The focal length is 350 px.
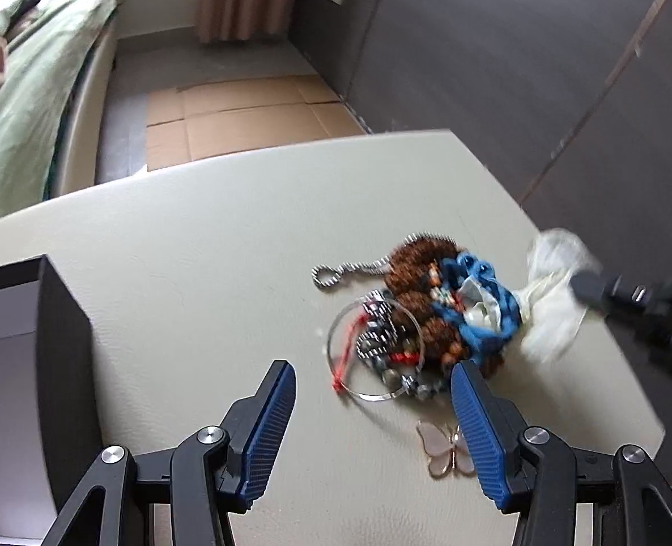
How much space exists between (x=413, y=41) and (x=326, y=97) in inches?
18.00

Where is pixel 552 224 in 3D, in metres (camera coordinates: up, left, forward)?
(0.096, -0.416, 0.579)

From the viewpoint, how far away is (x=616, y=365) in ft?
0.657

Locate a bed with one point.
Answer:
(29,81)

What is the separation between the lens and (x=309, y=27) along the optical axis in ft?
4.011

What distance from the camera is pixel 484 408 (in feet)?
0.274

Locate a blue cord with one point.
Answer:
(482, 319)

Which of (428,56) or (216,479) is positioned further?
(428,56)

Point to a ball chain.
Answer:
[337,274]

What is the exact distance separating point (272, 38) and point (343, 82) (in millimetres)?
630

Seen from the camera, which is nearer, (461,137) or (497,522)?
(497,522)

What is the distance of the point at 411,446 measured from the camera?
0.512 feet

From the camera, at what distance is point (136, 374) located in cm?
14.8

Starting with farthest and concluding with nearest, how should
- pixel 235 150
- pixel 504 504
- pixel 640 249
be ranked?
pixel 235 150 → pixel 640 249 → pixel 504 504

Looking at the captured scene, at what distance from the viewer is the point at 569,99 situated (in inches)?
18.22

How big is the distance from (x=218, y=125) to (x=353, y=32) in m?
0.543

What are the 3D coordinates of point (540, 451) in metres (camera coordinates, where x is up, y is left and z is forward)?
(-0.041, -0.046, 0.062)

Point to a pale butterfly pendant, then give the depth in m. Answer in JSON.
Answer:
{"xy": [448, 455], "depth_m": 0.154}

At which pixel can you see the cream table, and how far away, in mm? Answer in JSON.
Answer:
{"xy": [199, 246], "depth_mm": 196}

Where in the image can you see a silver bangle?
(346, 365)

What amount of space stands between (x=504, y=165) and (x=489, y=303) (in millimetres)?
604

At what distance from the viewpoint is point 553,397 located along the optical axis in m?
0.181

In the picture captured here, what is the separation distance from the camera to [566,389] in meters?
0.185
